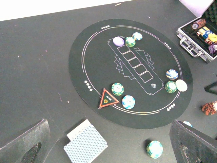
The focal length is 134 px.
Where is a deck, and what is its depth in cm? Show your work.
Pixel: (85, 142)
Opposite edges: (68, 156), (98, 132)
Size in the image = √((98 - 68)² + (156 - 132)²) = 38 px
Physical size ≈ 8.7 cm
Depth = focal length × physical size / size in the image = 134 × 8.7 / 38 = 30.7 cm
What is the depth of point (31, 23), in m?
0.505
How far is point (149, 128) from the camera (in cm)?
40.5
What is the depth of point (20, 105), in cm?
36.7
